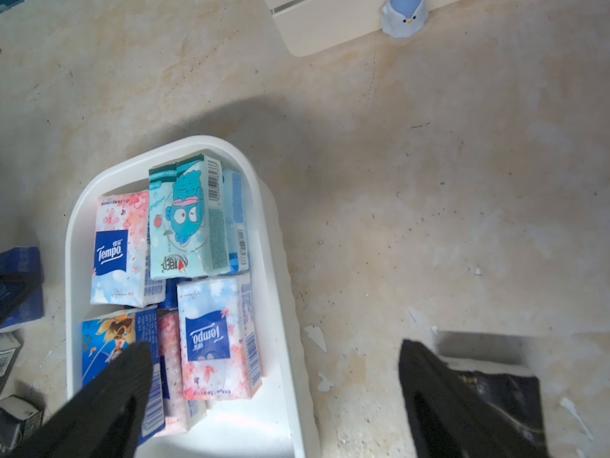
[request] What's the forward offset of the blue packet located at (114, 331) from the fingertips along the tool axis? Tell me briefly.
[reply] It's 0.072 meters.
[request] How far do I need to slide sideways to line up with the blue packet located at (114, 331)? Tell me briefly.
[reply] That's 0.101 meters left.
